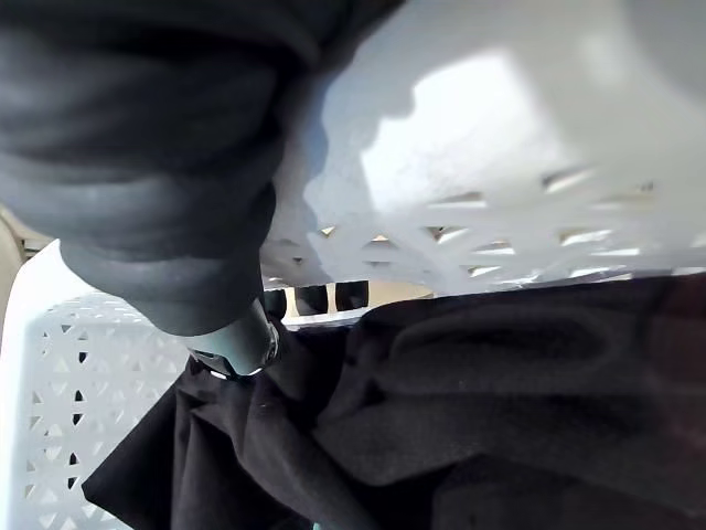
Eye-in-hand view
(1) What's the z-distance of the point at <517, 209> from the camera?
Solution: ~7.5 centimetres
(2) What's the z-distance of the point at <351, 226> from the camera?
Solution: ~8.1 centimetres
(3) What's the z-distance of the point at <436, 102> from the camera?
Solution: ~5.7 centimetres
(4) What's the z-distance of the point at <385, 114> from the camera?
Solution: ~6.0 centimetres
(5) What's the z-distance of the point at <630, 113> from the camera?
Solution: ~5.5 centimetres
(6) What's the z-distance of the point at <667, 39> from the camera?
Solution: ~4.4 centimetres
